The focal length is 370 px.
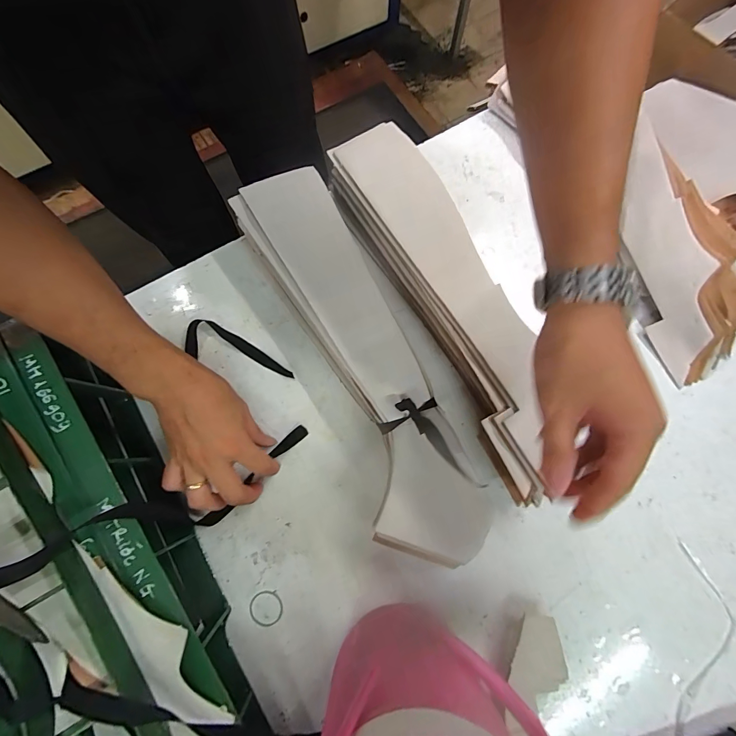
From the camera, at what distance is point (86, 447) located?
33.5 cm

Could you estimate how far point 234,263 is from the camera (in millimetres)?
487

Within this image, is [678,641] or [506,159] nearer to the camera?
[678,641]

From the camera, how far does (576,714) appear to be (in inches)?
14.57

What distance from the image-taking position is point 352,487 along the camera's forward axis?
1.395ft

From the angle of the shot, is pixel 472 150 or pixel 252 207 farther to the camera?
pixel 472 150

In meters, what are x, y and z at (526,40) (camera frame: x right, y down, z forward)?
(0.101, -0.210, 0.235)

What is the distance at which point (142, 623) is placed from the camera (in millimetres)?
310

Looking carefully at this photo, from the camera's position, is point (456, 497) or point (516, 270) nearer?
point (456, 497)

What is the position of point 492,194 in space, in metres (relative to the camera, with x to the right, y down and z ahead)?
(0.177, -0.246, 0.519)

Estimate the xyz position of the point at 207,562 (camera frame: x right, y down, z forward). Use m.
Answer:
(-0.174, 0.211, 0.398)

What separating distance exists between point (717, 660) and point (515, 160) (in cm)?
64.0

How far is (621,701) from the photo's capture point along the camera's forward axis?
0.37 metres

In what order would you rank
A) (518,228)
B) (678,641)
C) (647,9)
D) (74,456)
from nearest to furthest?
1. (647,9)
2. (74,456)
3. (678,641)
4. (518,228)

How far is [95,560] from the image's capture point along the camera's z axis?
0.32 metres

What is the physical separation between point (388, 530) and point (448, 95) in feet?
5.78

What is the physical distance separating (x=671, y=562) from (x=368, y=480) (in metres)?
0.34

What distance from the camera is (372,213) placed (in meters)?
0.44

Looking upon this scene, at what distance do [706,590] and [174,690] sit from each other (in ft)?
1.74

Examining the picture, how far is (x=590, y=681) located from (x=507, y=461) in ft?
0.79

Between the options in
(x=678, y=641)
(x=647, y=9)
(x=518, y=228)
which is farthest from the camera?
(x=518, y=228)

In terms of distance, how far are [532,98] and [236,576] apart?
0.50 meters

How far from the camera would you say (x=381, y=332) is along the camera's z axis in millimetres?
392
